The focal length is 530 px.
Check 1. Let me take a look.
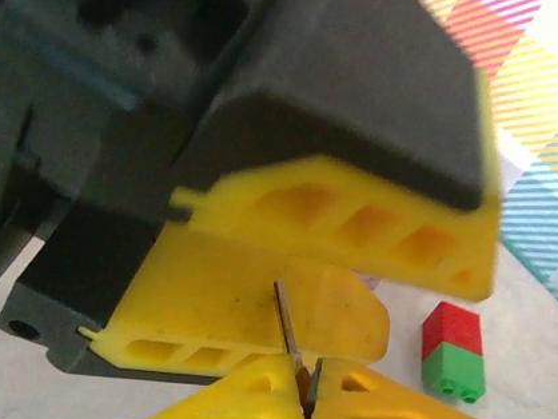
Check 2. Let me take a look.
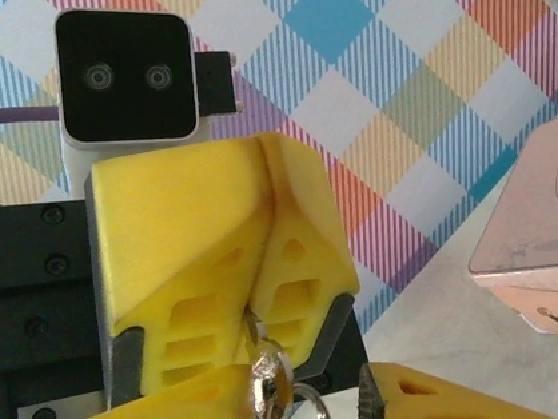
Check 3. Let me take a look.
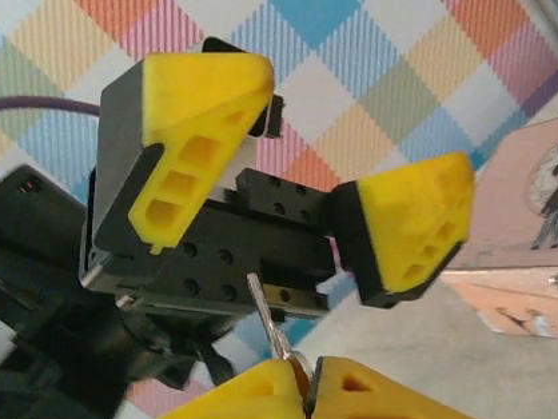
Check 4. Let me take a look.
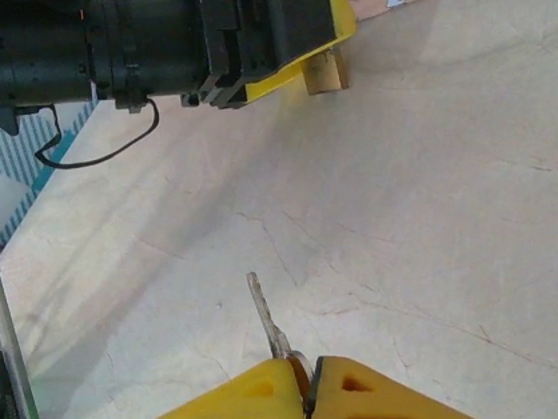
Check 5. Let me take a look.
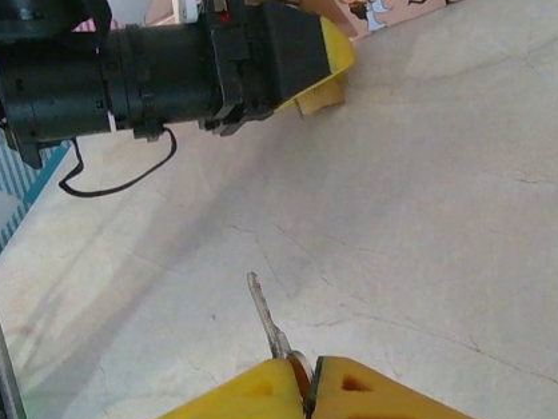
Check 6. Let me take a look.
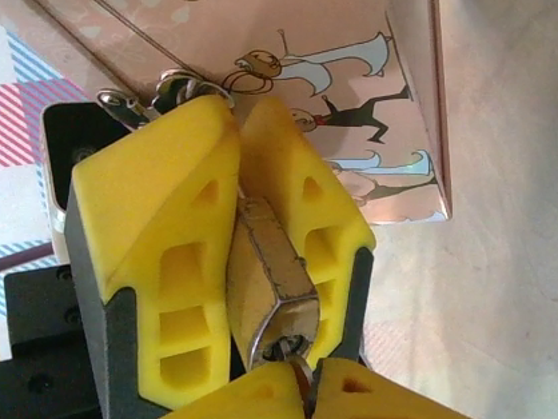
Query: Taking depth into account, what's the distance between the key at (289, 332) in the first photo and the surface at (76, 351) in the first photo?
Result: It's about 3.9 cm.
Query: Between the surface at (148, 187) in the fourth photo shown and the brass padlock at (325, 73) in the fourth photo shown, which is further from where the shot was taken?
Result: That's the surface at (148, 187) in the fourth photo shown.
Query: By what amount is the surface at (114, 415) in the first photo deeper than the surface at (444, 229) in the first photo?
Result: Around 22.5 cm deeper.
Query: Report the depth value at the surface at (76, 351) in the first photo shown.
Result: That's 9.8 cm.
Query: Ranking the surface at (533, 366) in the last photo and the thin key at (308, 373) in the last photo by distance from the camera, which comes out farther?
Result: It would be the surface at (533, 366) in the last photo.
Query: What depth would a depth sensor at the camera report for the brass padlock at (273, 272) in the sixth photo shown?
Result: Depth: 9.2 cm.
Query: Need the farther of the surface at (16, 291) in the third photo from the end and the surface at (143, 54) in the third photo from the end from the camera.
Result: The surface at (16, 291) in the third photo from the end is further.
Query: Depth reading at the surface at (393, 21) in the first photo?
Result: Roughly 7.5 cm from the viewpoint.
